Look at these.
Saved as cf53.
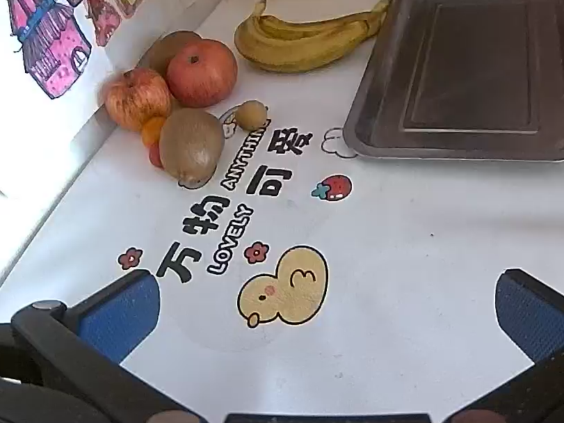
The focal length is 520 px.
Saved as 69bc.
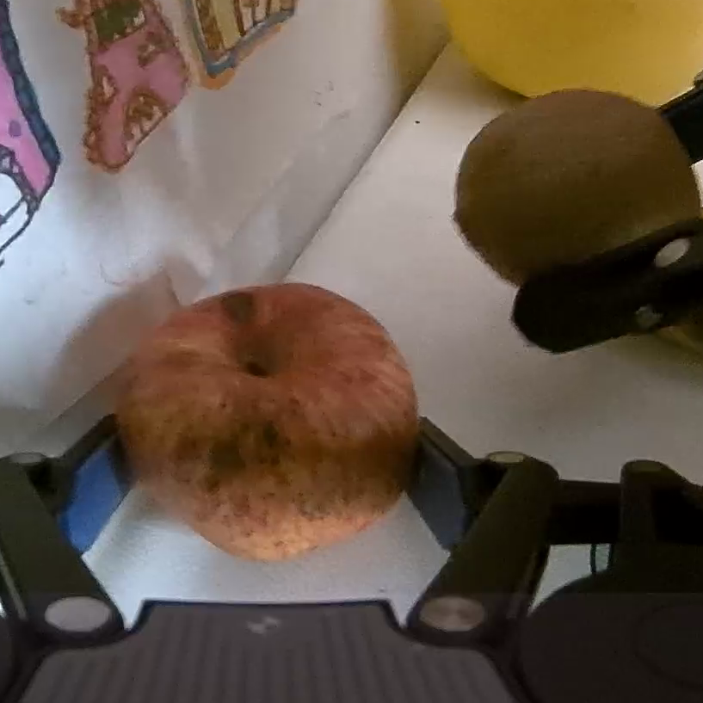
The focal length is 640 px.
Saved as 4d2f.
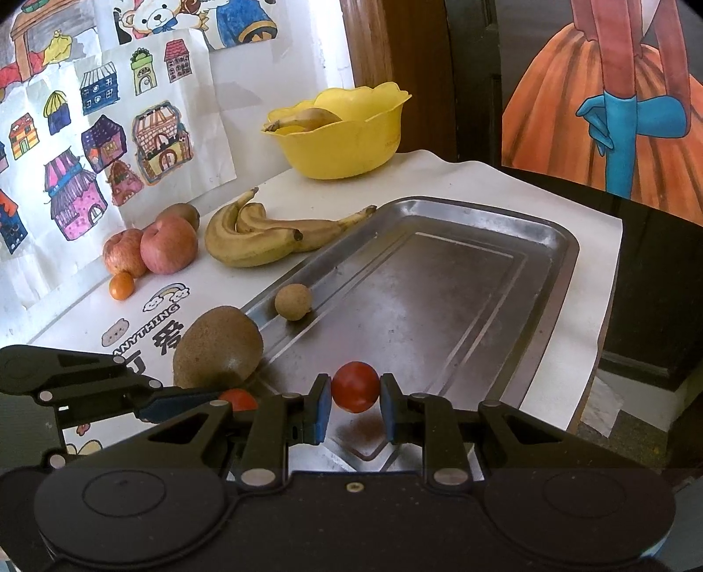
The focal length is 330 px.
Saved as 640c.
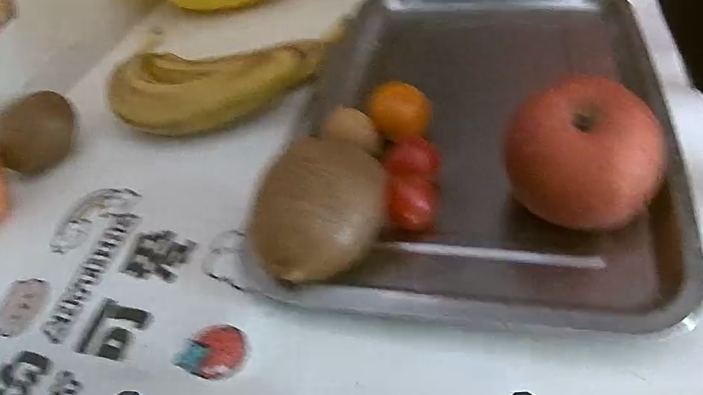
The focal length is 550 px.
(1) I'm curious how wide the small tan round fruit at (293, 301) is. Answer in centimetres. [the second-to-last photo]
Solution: About 2.9 cm, judging by the image.
